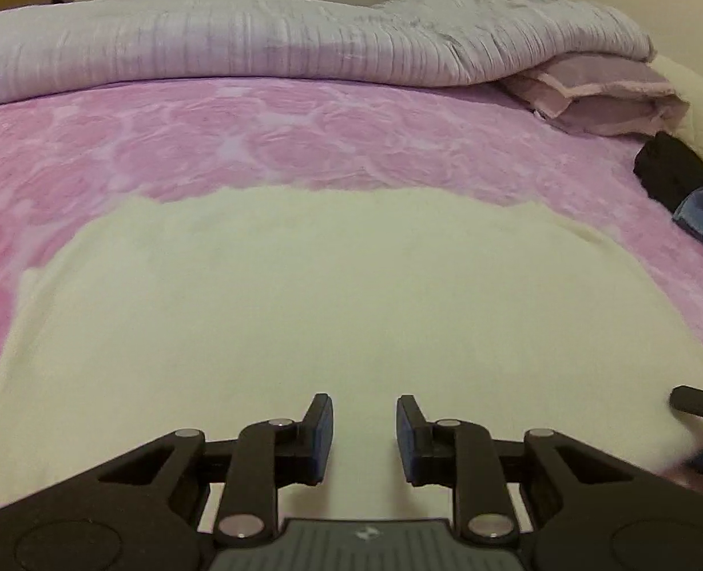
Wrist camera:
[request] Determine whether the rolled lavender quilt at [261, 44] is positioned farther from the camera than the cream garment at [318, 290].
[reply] Yes
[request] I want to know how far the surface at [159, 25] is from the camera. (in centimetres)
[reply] 57.1 centimetres
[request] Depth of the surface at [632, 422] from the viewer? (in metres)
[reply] 0.203 metres
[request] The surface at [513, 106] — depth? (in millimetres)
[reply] 825 millimetres
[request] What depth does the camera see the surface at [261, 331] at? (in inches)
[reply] 8.8 inches
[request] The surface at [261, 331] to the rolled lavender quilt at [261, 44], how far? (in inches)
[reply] 23.3 inches
